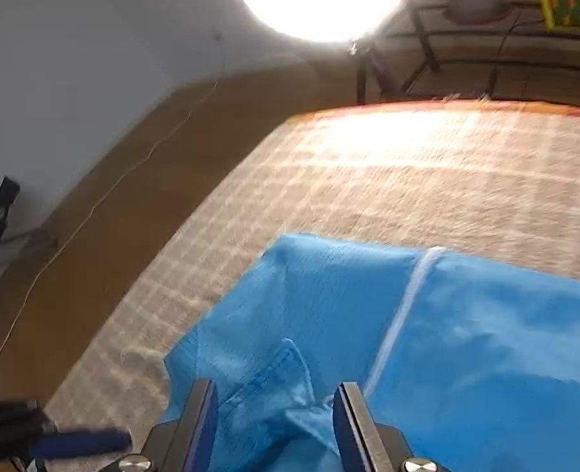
I need to know if point (517, 111) is closer than 0.9 m to the camera. Return a boolean.
true
how far away is point (102, 100) from the camera in this shot
2.28 m
How far does the camera sit from point (12, 187)?
1.90 m
Tell me how far into the scene point (449, 104) sits, measured from the camera.
0.49 m
How far away from the viewer does point (128, 275) sit?
1.25 m
depth from camera for point (46, 46)
1.94 m
Depth reading at point (14, 418)?
0.16 m
